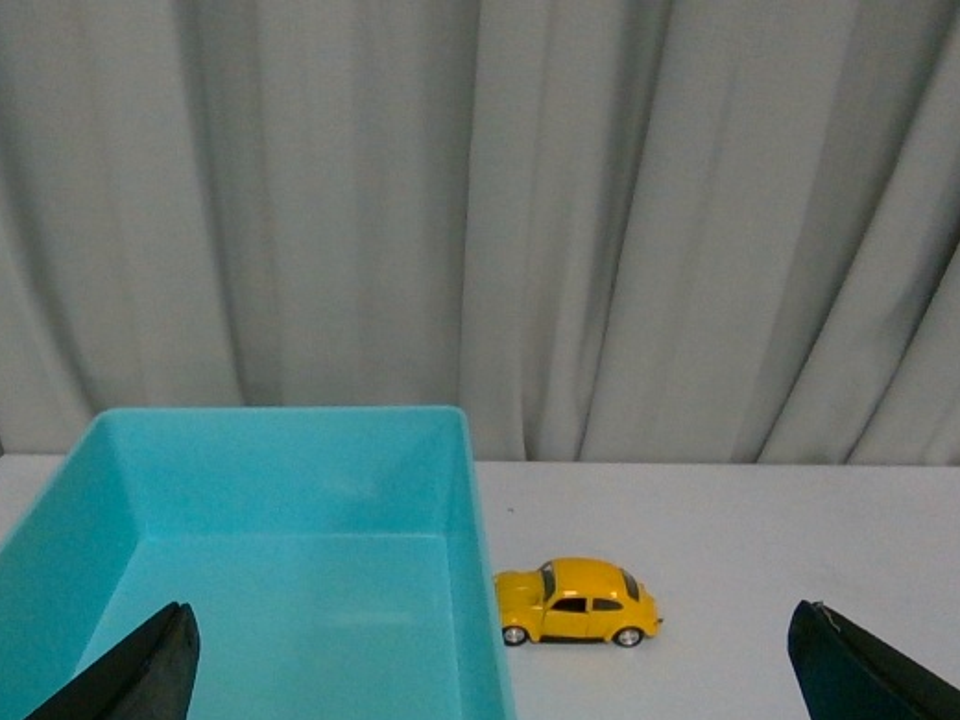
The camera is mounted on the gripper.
Input: how far left-right is the toy at pixel column 578, row 602 relative to the hand
Output: 8.6 centimeters to the right
Input: Give the along-axis distance from the fingertip plane to the toy at pixel column 578, row 602.
Output: about 25.0 centimeters
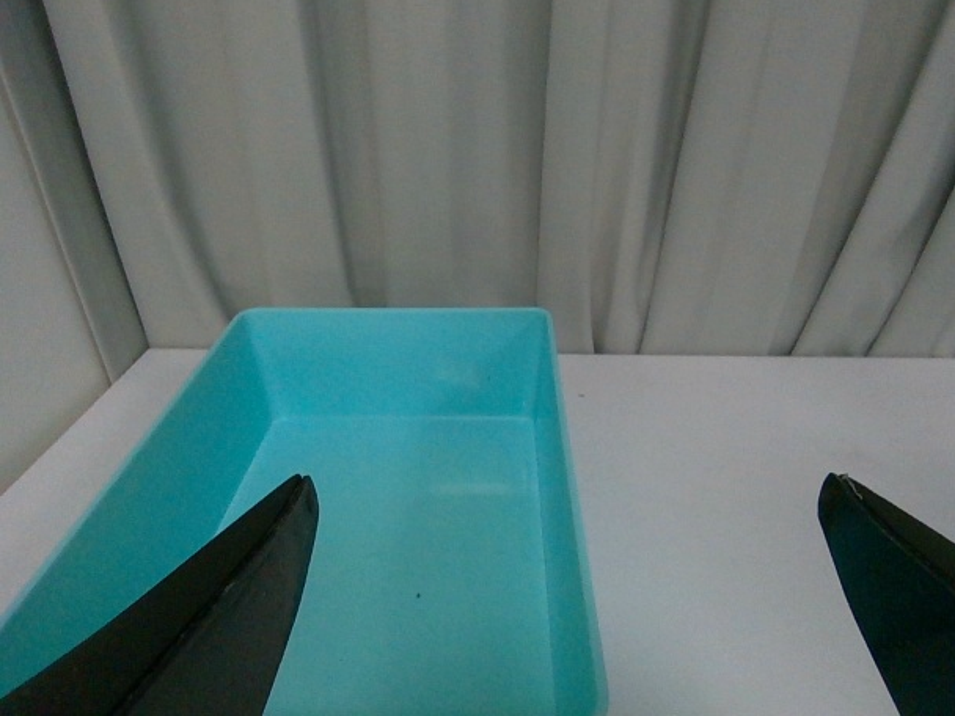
Input: how far left-right is the teal bin at pixel column 189, row 434 relative to the hand
Output: 20.6 centimeters to the left
Input: Give the along-axis distance from the fingertip plane to the teal bin at pixel column 189, row 434.
Output: about 23.8 centimeters
